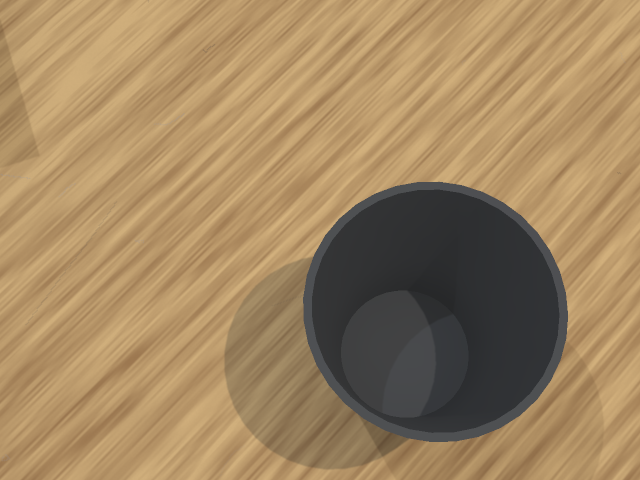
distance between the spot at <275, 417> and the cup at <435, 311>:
8.7 cm
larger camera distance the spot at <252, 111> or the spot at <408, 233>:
the spot at <252, 111>
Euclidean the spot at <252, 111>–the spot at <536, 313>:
18.3 cm
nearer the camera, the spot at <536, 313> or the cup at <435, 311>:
the spot at <536, 313>
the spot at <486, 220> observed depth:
32.9 cm
